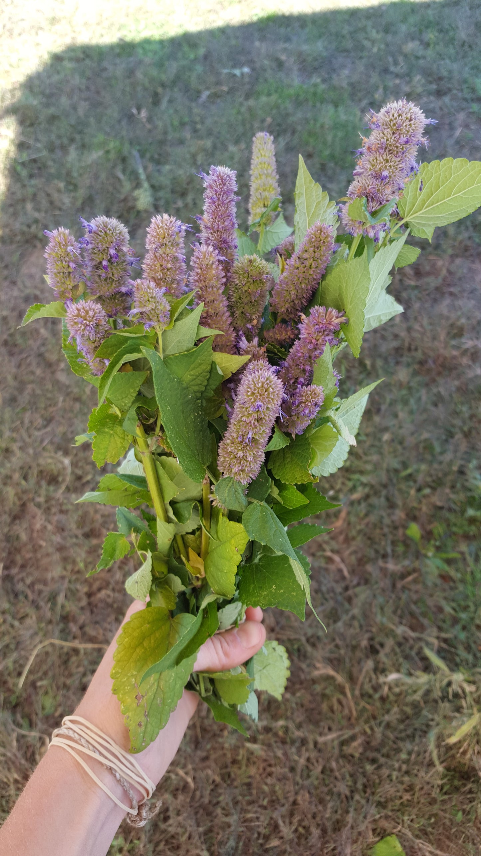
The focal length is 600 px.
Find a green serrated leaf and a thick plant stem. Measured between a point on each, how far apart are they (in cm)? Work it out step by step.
Green serrated leaf: pixel (138, 660), depth ≈ 32.3 cm
Thick plant stem: pixel (150, 474), depth ≈ 31.7 cm
Offset across the image ≈ 10.0 cm
Depth offset = 32.3 - 31.7 = 0.6 cm
Total distance = √(offset across the image² + depth offset²) = √(10.0² + 0.6²) = 10.0 cm
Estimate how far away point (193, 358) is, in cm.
25.6
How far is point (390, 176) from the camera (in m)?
0.255
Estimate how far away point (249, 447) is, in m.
0.261
